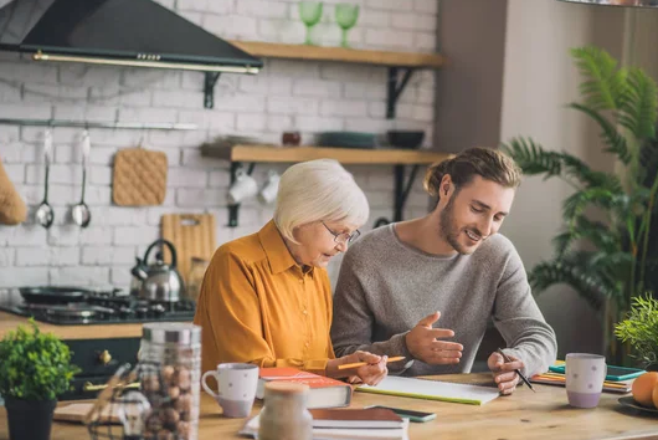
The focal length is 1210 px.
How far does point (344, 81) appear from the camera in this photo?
5.47 metres

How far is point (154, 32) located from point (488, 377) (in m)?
2.03

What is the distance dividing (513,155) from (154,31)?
1.60m

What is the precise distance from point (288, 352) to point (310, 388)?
462 millimetres

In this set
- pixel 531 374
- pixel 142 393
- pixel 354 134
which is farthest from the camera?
pixel 354 134

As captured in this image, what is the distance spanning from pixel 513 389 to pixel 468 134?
8.52ft

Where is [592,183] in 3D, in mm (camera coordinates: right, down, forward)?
(1109, -154, 5104)

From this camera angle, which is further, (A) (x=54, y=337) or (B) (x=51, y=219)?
(B) (x=51, y=219)

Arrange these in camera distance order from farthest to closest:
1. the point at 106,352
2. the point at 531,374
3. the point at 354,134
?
the point at 354,134 > the point at 106,352 > the point at 531,374

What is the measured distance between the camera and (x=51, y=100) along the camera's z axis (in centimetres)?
478

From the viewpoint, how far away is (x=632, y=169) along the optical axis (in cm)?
524

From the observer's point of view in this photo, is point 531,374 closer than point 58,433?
No

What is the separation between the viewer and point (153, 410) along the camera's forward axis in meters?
2.23

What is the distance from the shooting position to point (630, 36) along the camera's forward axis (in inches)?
216

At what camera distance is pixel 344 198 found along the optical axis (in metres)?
3.01

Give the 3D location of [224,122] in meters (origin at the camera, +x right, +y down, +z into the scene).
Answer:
(-0.45, -0.42, 5.18)

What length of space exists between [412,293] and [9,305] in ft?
6.28

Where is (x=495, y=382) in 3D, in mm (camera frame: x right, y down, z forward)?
(421, 409, 3062)

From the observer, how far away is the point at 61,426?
2422mm

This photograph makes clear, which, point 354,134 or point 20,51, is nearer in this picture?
point 20,51

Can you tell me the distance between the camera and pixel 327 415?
247 centimetres

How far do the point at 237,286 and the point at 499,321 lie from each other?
0.93 meters

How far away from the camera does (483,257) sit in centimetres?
358
